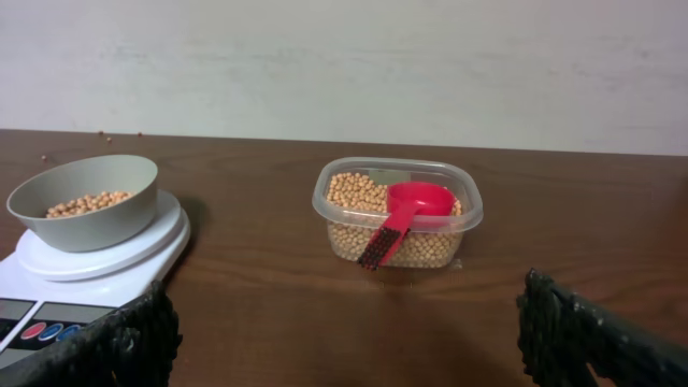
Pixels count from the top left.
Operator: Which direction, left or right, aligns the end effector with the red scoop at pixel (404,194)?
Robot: right
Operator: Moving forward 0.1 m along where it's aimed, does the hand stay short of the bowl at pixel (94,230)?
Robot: Yep
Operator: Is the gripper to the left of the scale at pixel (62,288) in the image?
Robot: Nope
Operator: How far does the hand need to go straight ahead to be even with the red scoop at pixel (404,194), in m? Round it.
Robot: Roughly 0.26 m.
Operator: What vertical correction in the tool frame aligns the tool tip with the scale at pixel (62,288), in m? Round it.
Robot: It's 0.12 m down.
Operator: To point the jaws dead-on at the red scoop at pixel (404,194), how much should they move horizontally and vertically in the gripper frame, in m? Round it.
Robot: Move 0.06 m right and 0.08 m down.
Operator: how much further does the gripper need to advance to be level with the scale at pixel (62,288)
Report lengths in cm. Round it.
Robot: Around 16 cm to go.
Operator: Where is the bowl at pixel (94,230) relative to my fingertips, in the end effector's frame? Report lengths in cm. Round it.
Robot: You'd move 21 cm left, 8 cm down and 18 cm forward.
